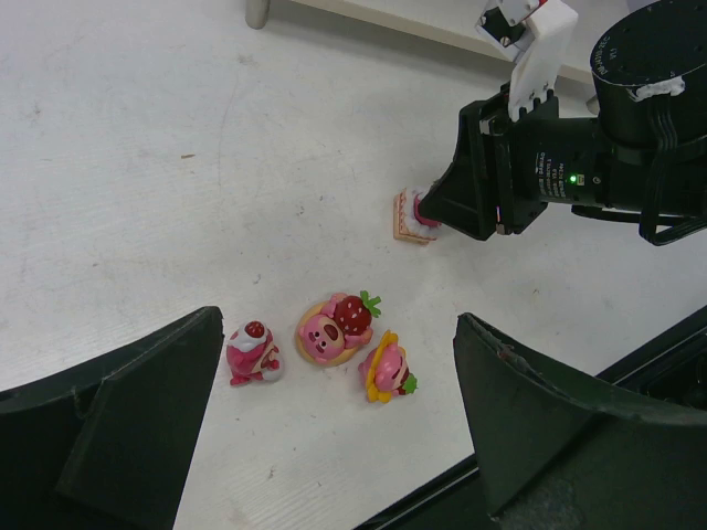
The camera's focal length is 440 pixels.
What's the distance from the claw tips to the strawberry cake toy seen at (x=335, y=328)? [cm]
I estimate 19.6 centimetres.

